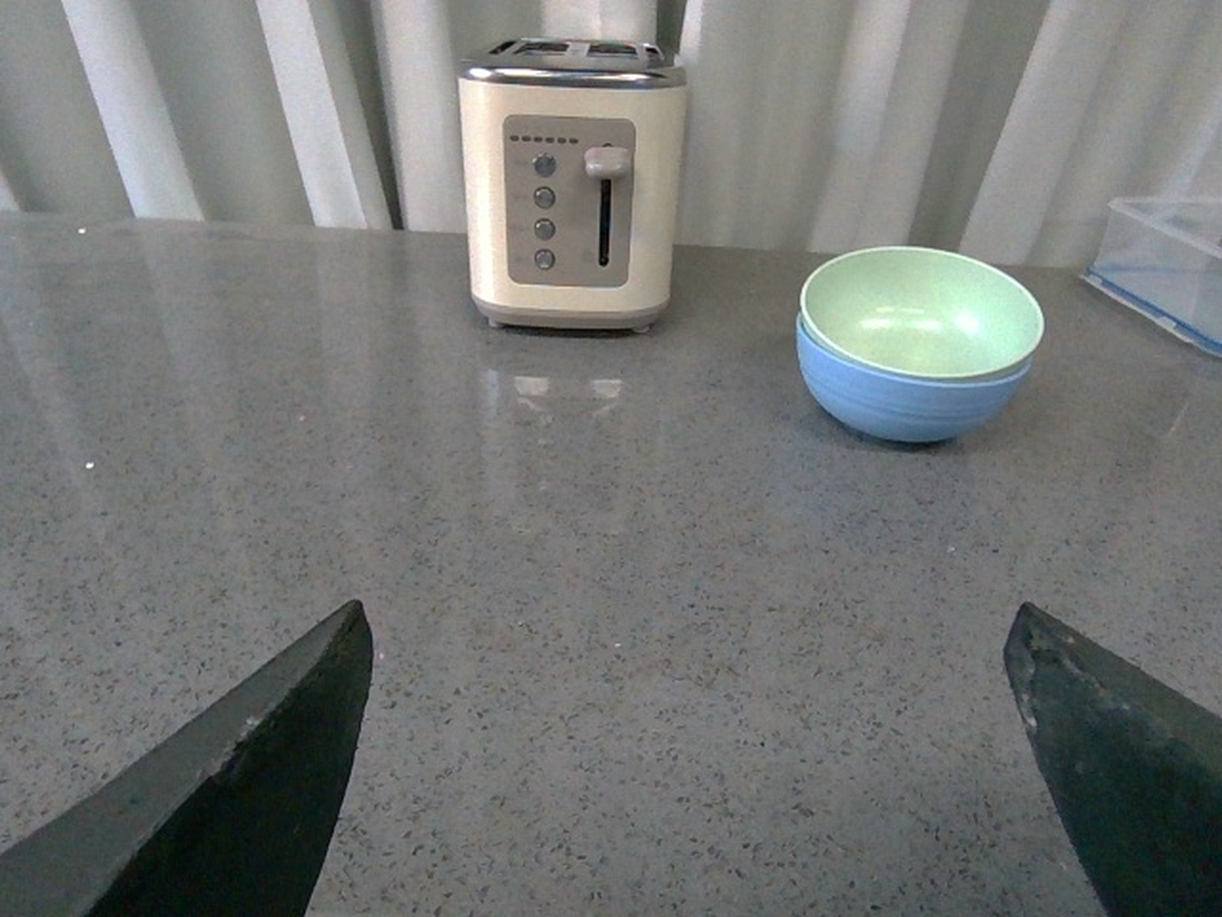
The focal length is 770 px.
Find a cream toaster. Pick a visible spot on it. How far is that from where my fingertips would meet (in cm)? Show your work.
Where the fingertips would meet: at (677, 630), depth ≈ 10.2 cm
Cream toaster: at (569, 119), depth ≈ 47.7 cm
Forward = object depth − fingertip depth = 47.7 − 10.2 = 37.5 cm
Right of the fingertips ≈ -3.4 cm
Down from the fingertips ≈ -24.1 cm
Distance = √(forward² + right² + down²) = √(37.5² + (-3.4)² + (-24.1)²) = 44.7 cm
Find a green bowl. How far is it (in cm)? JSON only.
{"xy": [927, 314], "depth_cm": 49.3}
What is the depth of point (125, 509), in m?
0.374
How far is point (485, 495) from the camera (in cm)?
39.5
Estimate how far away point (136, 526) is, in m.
0.363
